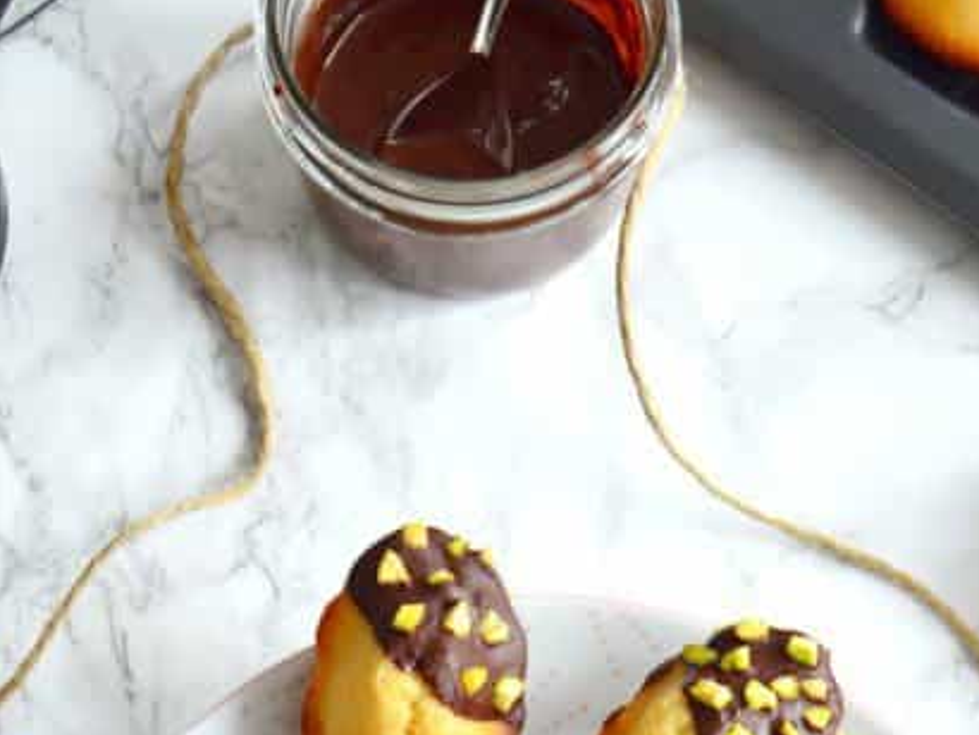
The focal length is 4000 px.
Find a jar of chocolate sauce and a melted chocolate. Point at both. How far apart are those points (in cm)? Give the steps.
Jar of chocolate sauce: at (414, 34), depth ≈ 82.8 cm
Melted chocolate: at (430, 36), depth ≈ 82.7 cm
Gap across the image ≈ 0.4 cm
Depth gap = 82.8 - 82.7 = 0.1 cm
Distance = √(gap across the image² + depth gap²) = √(0.4² + 0.1²) = 0.4 cm
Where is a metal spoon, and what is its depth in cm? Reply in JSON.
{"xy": [476, 72], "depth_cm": 82.3}
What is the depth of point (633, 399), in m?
0.856
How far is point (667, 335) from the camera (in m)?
0.860
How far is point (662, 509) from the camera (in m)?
0.852
